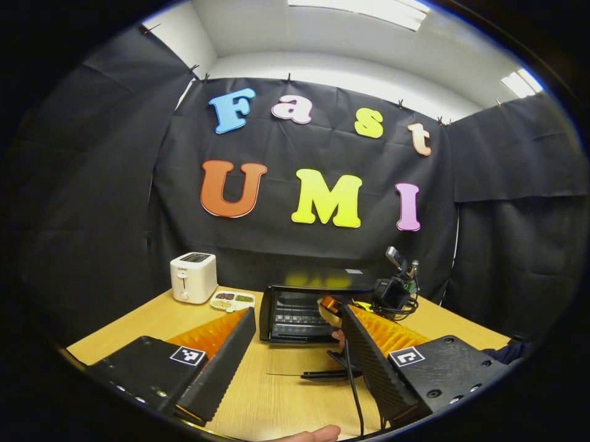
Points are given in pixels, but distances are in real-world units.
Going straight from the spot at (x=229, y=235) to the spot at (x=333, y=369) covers 716 mm.
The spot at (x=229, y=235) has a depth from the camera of 838 mm.
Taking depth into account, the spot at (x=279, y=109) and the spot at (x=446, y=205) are 1159 mm apart.
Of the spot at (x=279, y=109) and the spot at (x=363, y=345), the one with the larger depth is the spot at (x=279, y=109).
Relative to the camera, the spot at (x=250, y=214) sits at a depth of 861 mm.
